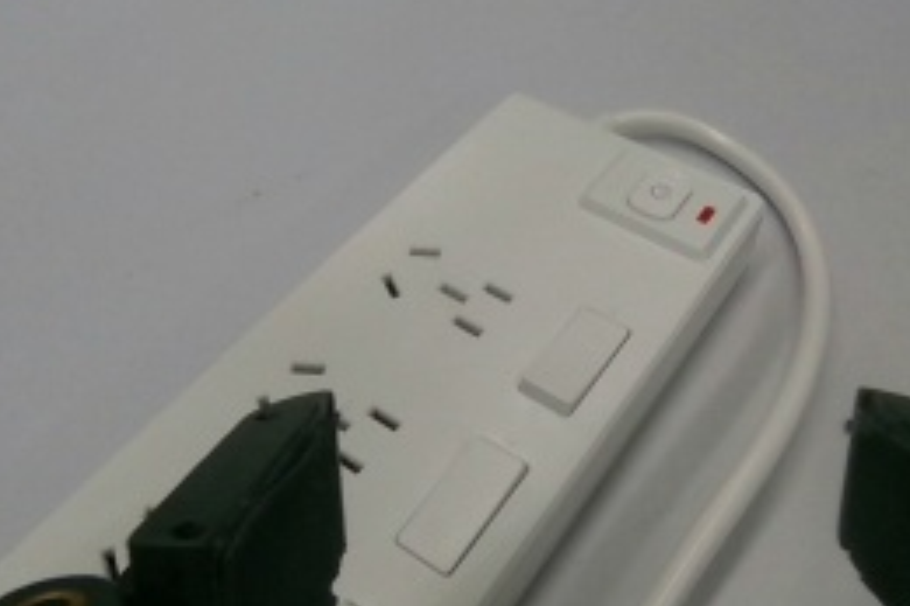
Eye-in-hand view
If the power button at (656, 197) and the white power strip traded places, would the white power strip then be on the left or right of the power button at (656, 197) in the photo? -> right
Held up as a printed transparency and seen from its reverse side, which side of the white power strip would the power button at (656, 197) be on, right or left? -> left
